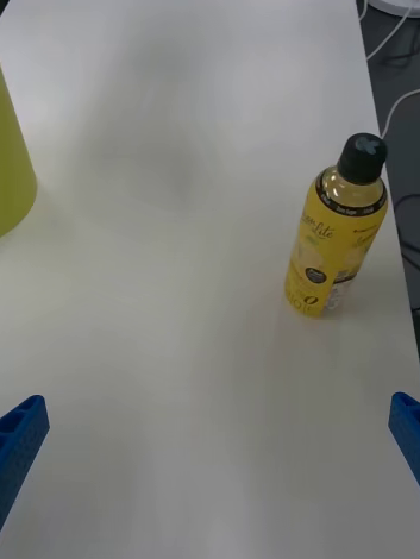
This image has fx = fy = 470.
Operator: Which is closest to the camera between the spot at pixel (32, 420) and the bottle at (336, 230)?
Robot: The spot at pixel (32, 420)
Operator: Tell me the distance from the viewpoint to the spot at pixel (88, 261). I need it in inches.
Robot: 20 in
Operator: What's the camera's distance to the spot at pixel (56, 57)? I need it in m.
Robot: 0.72 m
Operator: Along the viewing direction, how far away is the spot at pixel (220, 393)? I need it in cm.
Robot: 43 cm
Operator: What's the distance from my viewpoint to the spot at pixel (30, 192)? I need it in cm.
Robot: 55 cm
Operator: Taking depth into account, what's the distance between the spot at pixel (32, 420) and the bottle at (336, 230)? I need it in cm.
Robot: 26 cm
